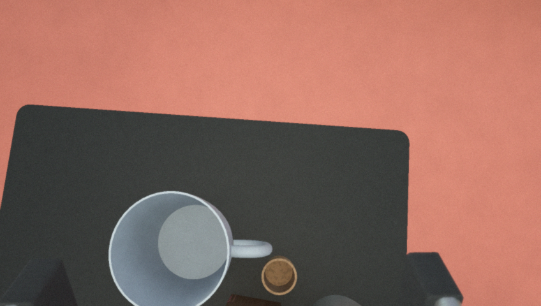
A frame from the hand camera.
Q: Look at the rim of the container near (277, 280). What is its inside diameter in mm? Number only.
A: 29
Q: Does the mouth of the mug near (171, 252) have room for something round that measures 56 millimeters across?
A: Yes.
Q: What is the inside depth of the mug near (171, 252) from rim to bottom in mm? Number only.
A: 97
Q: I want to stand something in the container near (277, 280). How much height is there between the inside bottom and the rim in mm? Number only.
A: 28
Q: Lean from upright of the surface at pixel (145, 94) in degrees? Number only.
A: 90
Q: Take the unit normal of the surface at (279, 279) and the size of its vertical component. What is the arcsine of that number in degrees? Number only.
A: 90
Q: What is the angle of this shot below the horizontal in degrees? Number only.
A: 82
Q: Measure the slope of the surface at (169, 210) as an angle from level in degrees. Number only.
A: 82
